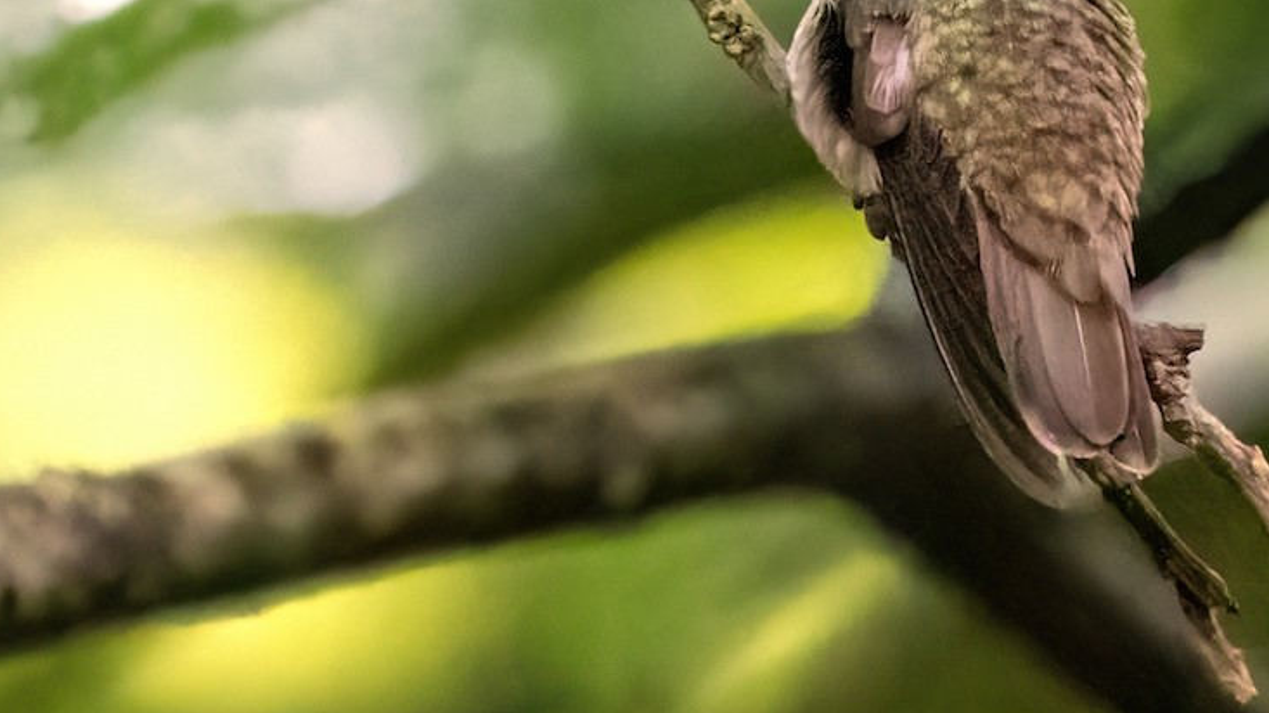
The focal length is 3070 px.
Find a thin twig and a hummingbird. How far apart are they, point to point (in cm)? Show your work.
Thin twig: pixel (1181, 577), depth ≈ 26.8 cm
Hummingbird: pixel (977, 83), depth ≈ 29.6 cm
Difference across the image ≈ 4.6 cm
Depth difference = 29.6 − 26.8 = 2.8 cm
Total distance = √(difference across the image² + depth difference²) = √(4.6² + 2.8²) = 5.4 cm
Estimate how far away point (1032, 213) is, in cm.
28.6
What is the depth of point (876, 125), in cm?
29.1
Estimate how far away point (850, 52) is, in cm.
29.4
